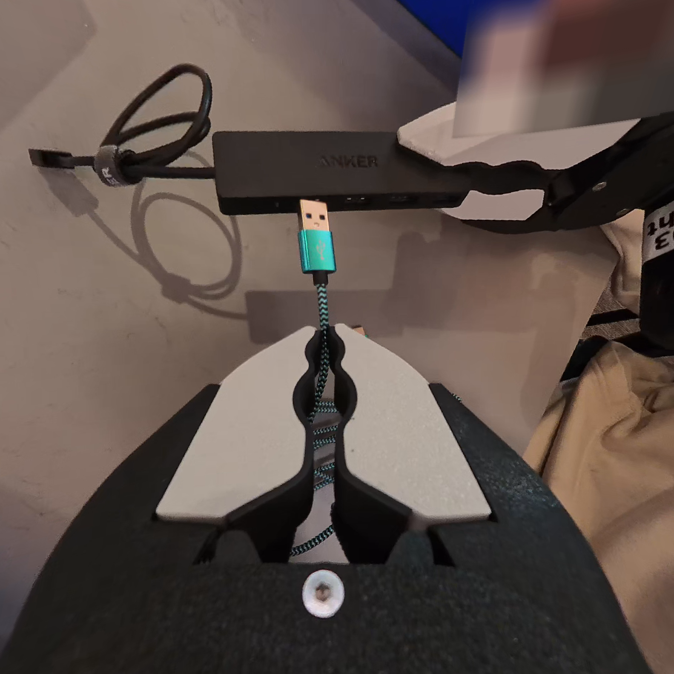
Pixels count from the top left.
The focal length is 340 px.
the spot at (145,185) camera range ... 9.0 inches
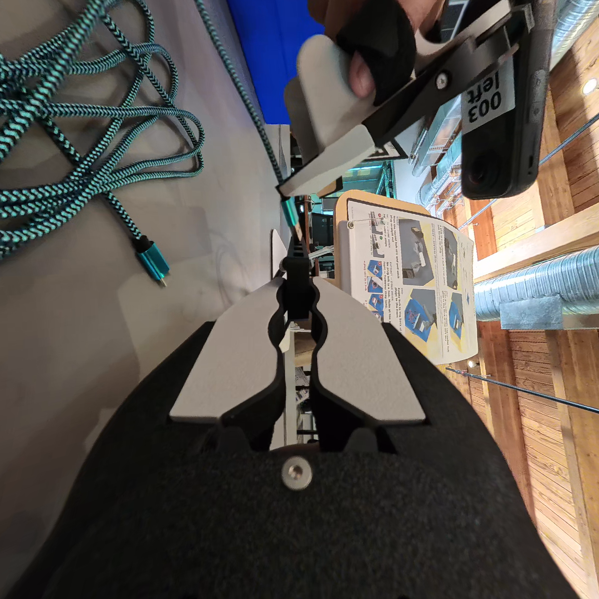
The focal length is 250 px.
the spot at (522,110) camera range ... 6.0 inches
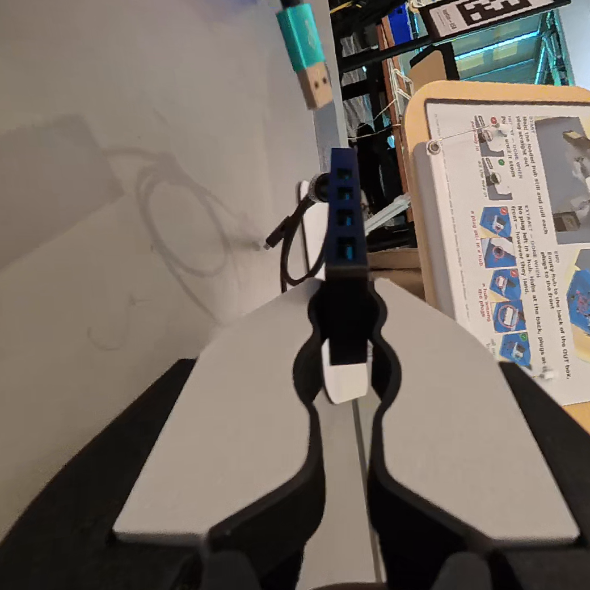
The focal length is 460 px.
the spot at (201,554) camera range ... 2.4 inches
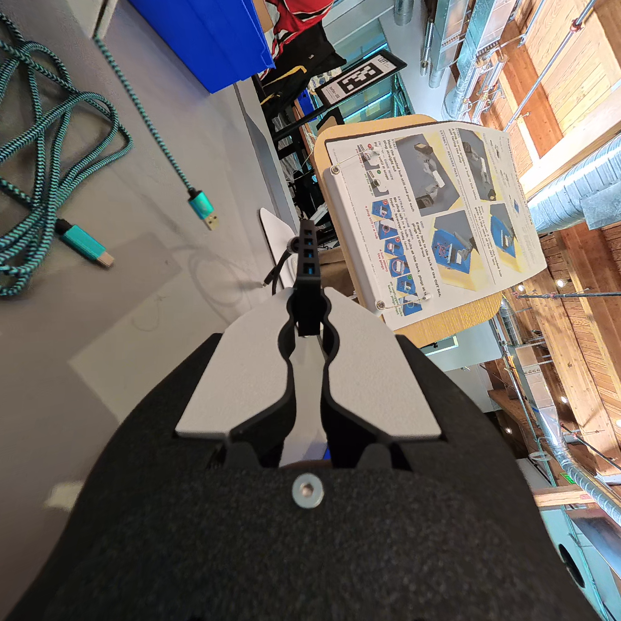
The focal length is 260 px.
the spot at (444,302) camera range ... 15.2 inches
